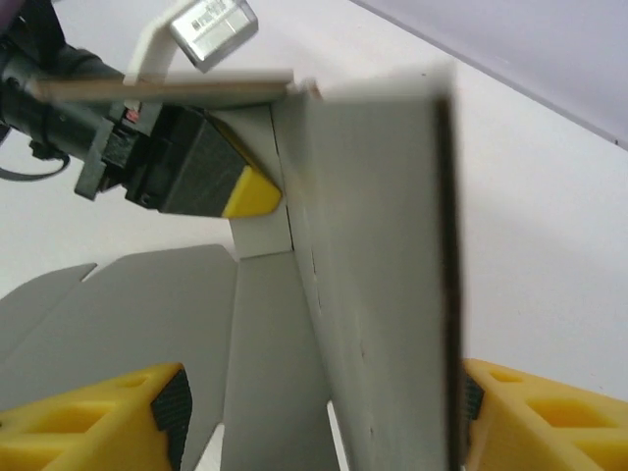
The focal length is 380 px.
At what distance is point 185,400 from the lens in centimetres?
9.4

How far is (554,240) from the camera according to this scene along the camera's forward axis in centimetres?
31.6

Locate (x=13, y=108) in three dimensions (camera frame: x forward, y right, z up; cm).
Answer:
(18.9, -15.1, 6.3)

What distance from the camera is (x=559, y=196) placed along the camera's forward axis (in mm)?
339

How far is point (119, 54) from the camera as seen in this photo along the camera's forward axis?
17.60 inches

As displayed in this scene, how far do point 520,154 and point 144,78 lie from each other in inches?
13.05

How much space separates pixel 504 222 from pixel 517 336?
0.099 meters

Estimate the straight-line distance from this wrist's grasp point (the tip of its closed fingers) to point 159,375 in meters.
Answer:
0.037

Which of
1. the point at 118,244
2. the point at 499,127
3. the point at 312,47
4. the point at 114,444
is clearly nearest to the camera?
the point at 114,444

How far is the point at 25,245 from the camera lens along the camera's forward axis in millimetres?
317

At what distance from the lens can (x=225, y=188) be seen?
19.8 cm

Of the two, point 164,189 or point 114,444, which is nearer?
point 114,444

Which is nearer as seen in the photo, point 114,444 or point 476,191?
point 114,444

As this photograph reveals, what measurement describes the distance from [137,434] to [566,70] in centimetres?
46.9

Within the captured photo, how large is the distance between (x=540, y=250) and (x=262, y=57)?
351 mm

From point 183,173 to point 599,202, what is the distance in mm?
348

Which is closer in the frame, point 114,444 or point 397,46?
point 114,444

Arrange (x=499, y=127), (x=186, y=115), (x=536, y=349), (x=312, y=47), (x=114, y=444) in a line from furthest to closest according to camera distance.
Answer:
(x=312, y=47) → (x=499, y=127) → (x=536, y=349) → (x=186, y=115) → (x=114, y=444)

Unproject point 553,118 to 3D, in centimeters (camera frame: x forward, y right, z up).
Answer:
(38.9, 24.4, 12.0)

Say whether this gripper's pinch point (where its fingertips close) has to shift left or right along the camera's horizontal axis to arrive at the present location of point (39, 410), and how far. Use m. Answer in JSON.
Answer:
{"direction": "left", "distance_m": 0.051}

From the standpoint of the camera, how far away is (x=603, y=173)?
35.2cm

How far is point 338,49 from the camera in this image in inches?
17.59

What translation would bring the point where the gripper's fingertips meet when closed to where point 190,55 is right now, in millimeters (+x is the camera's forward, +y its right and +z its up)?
(86, -60, 120)

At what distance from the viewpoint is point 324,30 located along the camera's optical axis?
467 millimetres

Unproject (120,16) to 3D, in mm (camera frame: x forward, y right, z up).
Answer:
(488, -252, 281)

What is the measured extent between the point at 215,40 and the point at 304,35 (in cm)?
32.0

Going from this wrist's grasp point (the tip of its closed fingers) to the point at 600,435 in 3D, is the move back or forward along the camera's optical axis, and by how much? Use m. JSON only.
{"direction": "back", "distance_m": 0.034}
